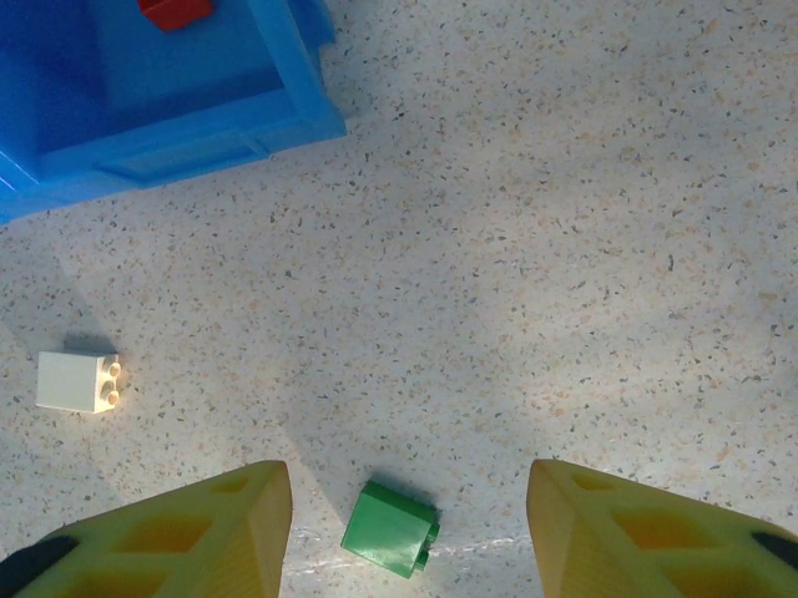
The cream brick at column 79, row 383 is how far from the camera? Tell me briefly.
About 26.7 centimetres from the camera.
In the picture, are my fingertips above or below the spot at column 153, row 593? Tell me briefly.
The fingertips appear above the spot at column 153, row 593 in the picture.
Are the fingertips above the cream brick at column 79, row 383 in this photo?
No.
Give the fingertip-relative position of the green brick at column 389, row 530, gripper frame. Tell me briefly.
Roughly 0.7 centimetres left, 13.4 centimetres down and 9.7 centimetres forward.
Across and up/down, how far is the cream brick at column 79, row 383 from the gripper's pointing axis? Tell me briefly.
Move the gripper 18.0 centimetres left and 8.5 centimetres down.
